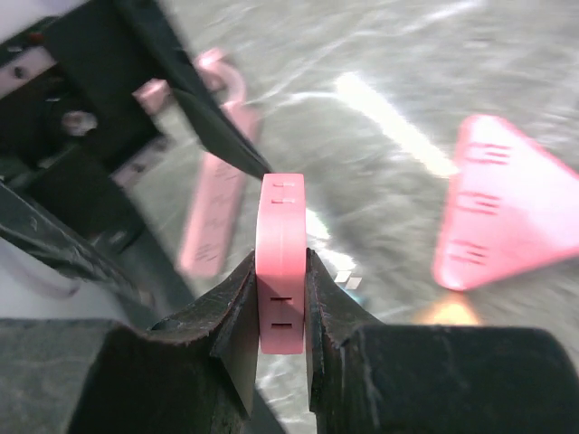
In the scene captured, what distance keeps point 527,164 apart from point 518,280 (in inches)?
4.03

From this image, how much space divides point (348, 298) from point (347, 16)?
38.6cm

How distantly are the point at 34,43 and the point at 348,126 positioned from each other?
0.921ft

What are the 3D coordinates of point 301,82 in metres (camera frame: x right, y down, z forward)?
(0.007, -0.153, 0.410)

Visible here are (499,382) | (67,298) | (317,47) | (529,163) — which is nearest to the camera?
(499,382)

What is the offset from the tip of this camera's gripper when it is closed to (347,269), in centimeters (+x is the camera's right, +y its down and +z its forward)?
(5.9, 3.9, 22.3)

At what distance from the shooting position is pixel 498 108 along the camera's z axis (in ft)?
1.056

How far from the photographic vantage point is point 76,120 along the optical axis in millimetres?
197

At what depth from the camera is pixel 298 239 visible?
11.5 centimetres

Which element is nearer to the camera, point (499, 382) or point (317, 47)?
point (499, 382)

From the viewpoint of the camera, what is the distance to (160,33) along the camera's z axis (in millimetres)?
183

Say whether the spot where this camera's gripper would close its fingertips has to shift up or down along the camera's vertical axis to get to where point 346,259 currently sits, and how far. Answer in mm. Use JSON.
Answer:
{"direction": "down", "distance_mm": 28}

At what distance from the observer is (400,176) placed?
35.5cm

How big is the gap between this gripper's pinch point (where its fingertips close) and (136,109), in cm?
14.5

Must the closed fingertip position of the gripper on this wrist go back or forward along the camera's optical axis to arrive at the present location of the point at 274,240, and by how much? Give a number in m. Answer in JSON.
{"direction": "back", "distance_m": 0.035}

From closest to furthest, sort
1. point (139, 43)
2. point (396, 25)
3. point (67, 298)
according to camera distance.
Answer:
point (139, 43) < point (396, 25) < point (67, 298)

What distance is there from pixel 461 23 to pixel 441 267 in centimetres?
23.4

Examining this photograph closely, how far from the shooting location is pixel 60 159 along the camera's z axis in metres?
0.188

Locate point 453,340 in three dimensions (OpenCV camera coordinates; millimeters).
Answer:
(15, 12, 33)

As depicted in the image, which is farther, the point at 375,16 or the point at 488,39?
the point at 375,16

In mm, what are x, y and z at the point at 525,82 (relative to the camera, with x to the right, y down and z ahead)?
(204, -118, 314)

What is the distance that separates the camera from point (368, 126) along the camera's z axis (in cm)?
37.3

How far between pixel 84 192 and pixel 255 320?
17.3 cm

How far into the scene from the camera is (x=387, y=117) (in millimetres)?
365

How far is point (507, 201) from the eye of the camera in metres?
0.282

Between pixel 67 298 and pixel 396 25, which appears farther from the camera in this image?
pixel 67 298

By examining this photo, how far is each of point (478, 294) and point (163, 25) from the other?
31.9 cm
